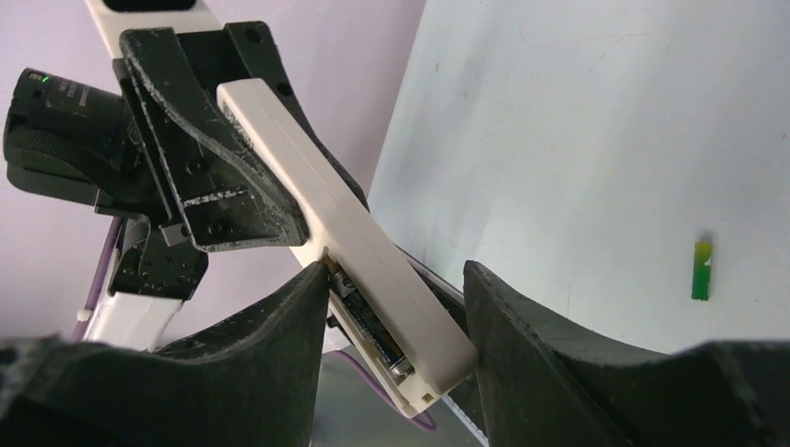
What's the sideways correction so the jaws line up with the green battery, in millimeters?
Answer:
That's 231 millimetres to the right.
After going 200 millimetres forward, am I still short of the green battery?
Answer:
no
